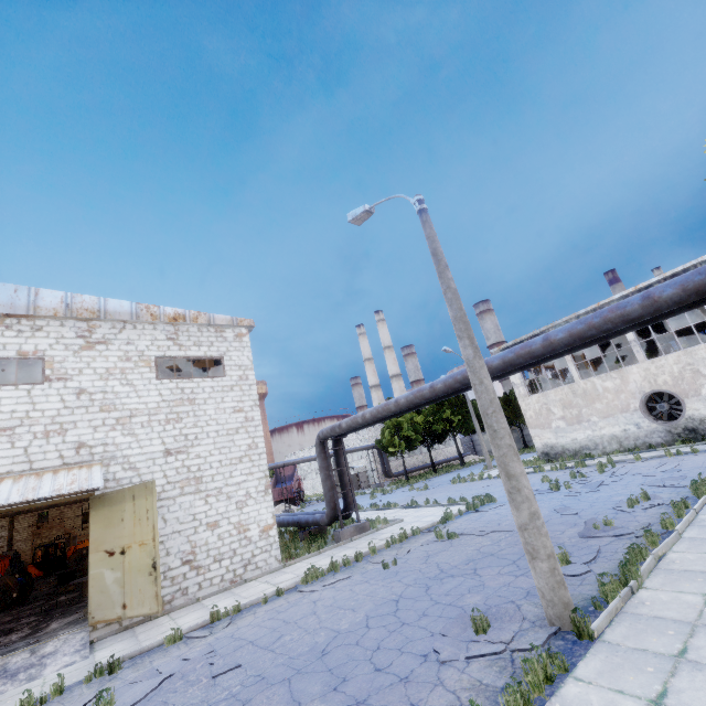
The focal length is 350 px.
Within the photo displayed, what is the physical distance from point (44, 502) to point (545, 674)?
47.2 ft

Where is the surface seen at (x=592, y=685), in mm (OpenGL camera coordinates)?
(3035, -4207, -4465)

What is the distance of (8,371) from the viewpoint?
15.8m

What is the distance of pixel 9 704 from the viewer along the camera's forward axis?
786cm

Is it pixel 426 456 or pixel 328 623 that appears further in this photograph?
pixel 426 456

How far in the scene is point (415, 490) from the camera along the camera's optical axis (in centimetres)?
3188

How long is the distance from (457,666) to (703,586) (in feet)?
14.9

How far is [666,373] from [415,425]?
992 inches

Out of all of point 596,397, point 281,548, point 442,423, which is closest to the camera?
point 281,548

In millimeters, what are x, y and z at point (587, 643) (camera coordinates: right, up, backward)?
(3517, -4362, -5297)

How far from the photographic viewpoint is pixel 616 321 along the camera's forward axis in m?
7.89

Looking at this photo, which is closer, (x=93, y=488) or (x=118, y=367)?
(x=93, y=488)

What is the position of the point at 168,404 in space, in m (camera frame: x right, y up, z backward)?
(-7.70, -2.14, -14.71)

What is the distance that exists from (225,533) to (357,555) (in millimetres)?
5457

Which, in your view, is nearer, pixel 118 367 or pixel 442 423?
pixel 118 367

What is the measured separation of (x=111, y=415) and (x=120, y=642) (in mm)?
7262

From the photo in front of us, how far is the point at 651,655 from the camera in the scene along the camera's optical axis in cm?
474

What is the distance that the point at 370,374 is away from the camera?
77.1m

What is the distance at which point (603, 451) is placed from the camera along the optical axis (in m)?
24.7

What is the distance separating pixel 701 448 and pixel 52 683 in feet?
93.0

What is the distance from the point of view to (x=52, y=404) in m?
12.6

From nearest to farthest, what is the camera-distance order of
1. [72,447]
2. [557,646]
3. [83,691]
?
[557,646] < [83,691] < [72,447]

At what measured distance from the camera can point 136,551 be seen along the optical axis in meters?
11.2
